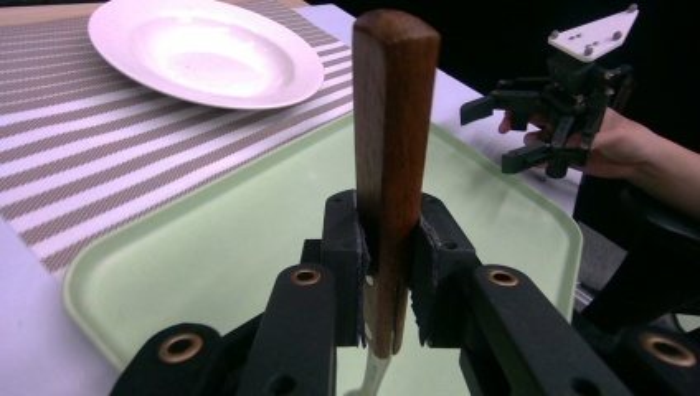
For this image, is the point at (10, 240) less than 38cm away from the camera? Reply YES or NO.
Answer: YES
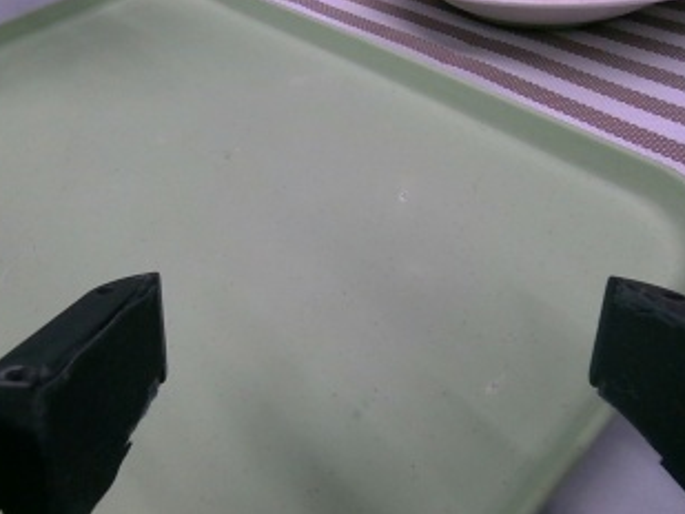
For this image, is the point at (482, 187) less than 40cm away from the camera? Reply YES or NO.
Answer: YES
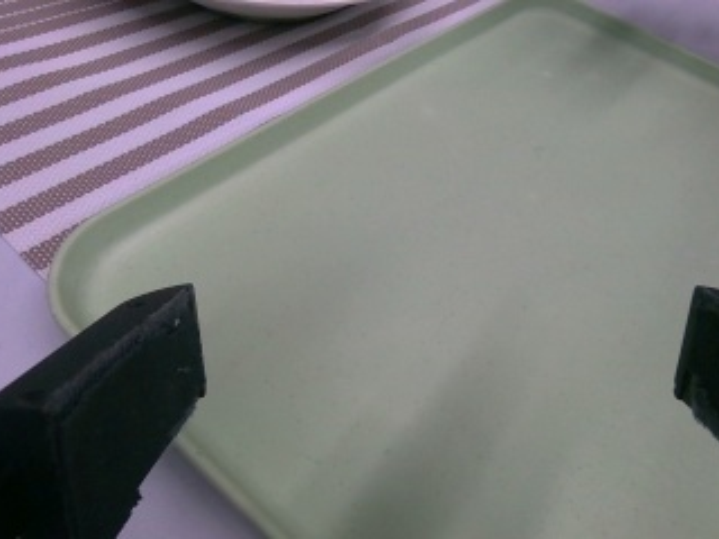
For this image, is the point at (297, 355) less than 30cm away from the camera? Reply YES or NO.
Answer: YES
